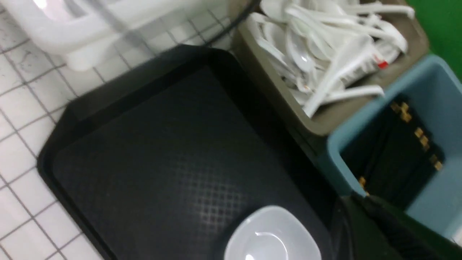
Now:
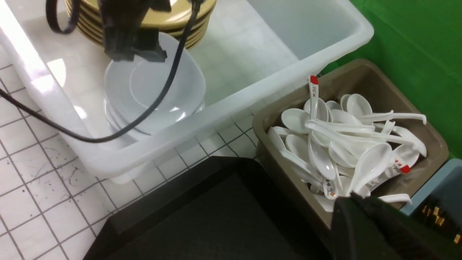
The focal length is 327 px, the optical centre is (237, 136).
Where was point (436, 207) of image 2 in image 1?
[406, 105]
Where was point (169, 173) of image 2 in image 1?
[134, 61]
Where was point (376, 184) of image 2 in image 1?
[352, 79]
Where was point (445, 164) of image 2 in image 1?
[419, 61]
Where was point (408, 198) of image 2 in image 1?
[381, 91]
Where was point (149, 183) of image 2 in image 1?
[111, 71]
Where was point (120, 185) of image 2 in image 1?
[79, 72]
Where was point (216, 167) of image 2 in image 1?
[186, 57]
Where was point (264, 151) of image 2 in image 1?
[240, 42]
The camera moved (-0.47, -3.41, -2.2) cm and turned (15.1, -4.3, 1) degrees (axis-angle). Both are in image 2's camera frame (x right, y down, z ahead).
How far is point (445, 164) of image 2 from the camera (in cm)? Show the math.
Same point in image 1: (419, 61)
Lens distortion: small
With the camera's turn undone = (419, 61) rotated by (-15.1, 4.3, -1) degrees = (447, 144)
Shift in y = 144 - 164 = -20 px
Pixels from centre = 144 - 136 = 8 px
Depth = (focal length * move down - pixels from centre * move ahead) / shift = (327 * (-3.41) - 8 * (-2.2)) / (-20) = (-1115.07 - (-17.6)) / (-20) = -1097.47 / (-20) = 54.9 cm
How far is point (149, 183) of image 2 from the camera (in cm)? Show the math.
Same point in image 1: (111, 71)
Lens distortion: small
With the camera's turn undone = (111, 71) rotated by (-15.1, 4.3, -1) degrees = (140, 161)
Shift in y = 161 - 183 = -22 px
Pixels from centre = 161 - 136 = 25 px
Depth = (focal length * move down - pixels from centre * move ahead) / shift = (327 * (-3.41) - 25 * (-2.2)) / (-22) = (-1115.07 - (-55)) / (-22) = -1060.07 / (-22) = 48.2 cm
